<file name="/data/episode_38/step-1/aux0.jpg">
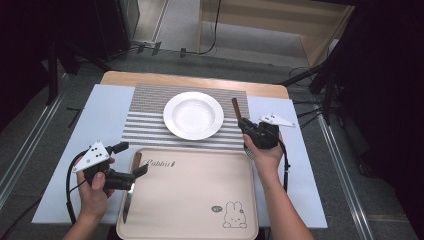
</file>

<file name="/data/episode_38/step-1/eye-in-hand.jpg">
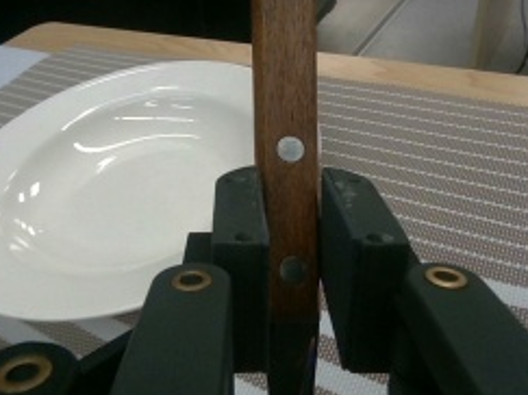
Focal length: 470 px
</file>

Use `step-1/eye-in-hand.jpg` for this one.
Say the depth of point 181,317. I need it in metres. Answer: ~0.062 m
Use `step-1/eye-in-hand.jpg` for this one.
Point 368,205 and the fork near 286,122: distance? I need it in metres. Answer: ~0.024 m
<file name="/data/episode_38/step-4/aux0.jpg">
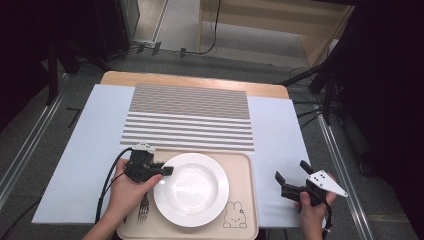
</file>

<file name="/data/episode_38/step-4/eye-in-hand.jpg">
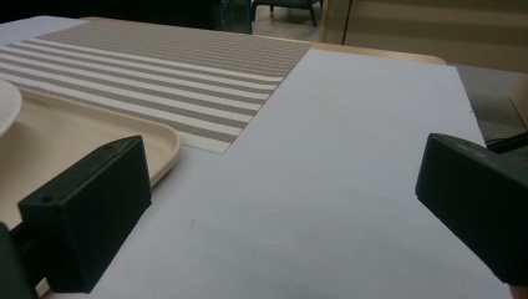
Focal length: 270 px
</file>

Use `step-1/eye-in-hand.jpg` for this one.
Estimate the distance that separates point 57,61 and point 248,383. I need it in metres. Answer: ~0.389 m
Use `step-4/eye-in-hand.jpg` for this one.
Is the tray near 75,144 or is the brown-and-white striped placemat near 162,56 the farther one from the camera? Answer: The brown-and-white striped placemat
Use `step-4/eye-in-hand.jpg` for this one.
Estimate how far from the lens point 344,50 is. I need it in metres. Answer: ~0.451 m
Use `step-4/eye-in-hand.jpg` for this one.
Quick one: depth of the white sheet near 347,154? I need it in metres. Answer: ~0.212 m
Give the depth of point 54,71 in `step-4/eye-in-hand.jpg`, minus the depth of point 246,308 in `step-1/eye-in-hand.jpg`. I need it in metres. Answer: 0.268 m
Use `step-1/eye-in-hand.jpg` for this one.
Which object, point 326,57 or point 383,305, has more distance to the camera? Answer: Point 326,57
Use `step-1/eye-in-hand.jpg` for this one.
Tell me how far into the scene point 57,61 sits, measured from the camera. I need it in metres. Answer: ~0.458 m
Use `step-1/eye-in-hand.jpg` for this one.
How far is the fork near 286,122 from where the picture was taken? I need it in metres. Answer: ~0.096 m
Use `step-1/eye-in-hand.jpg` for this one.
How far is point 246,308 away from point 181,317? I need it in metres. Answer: ~0.017 m
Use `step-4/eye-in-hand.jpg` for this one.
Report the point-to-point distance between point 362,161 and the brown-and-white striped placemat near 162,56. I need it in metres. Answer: ~0.320 m
